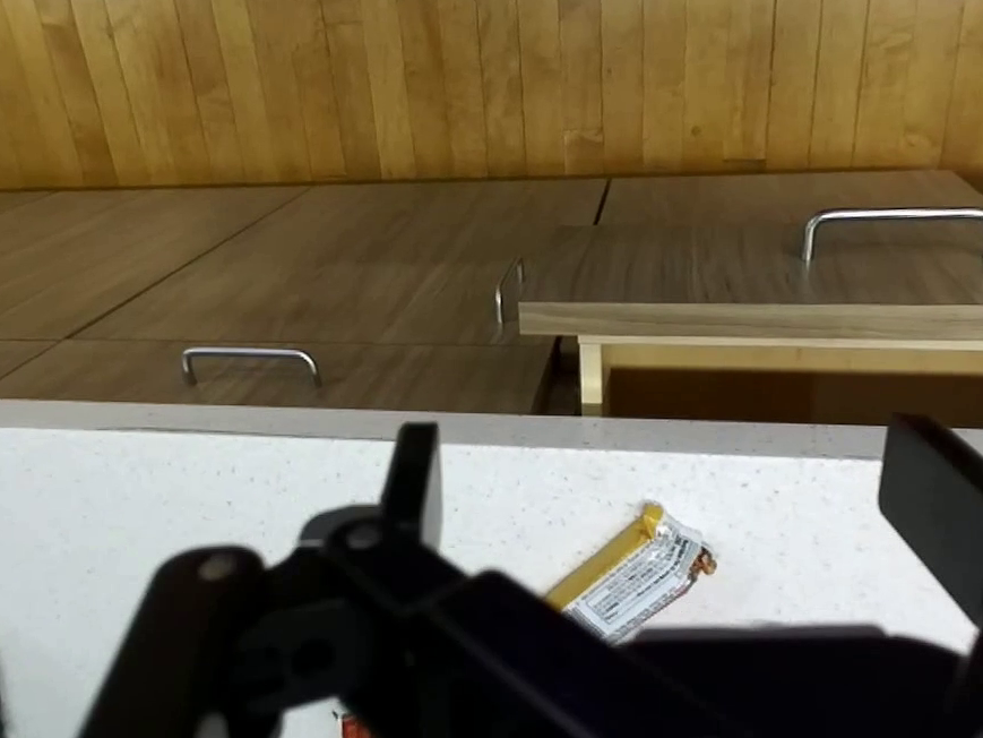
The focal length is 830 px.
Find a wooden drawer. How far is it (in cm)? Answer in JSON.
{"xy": [422, 379], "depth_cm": 60.3}
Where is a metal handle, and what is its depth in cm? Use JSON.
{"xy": [839, 215], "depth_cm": 48.1}
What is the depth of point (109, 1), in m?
1.260
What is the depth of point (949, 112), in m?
1.100
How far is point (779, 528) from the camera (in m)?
0.442
